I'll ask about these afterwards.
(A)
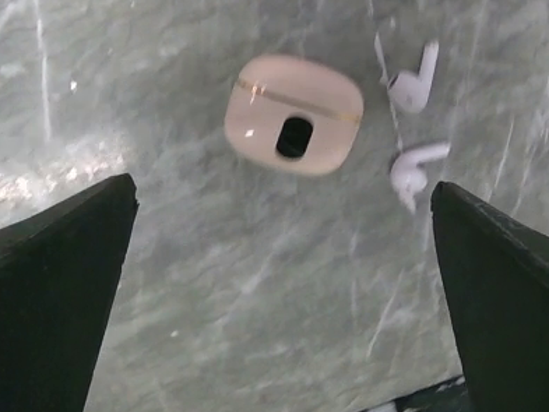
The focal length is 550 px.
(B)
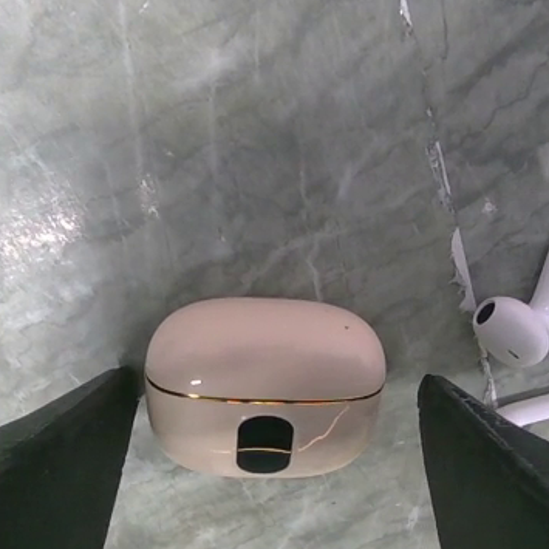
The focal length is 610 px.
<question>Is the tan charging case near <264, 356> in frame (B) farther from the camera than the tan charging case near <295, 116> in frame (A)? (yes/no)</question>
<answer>no</answer>
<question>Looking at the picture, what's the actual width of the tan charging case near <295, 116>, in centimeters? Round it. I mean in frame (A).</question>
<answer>5 centimetres</answer>
